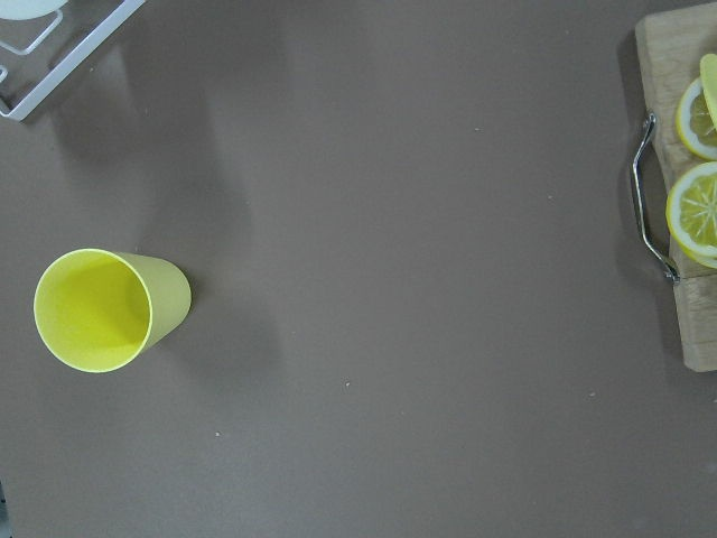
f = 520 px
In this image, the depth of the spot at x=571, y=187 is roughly 0.352 m.
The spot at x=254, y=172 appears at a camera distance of 0.370 m.
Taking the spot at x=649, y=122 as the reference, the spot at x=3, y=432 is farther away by 0.061 m.
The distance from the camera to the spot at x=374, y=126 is 0.362 m.
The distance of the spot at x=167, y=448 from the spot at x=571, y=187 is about 0.343 m.
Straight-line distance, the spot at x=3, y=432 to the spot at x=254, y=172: 0.278 m.
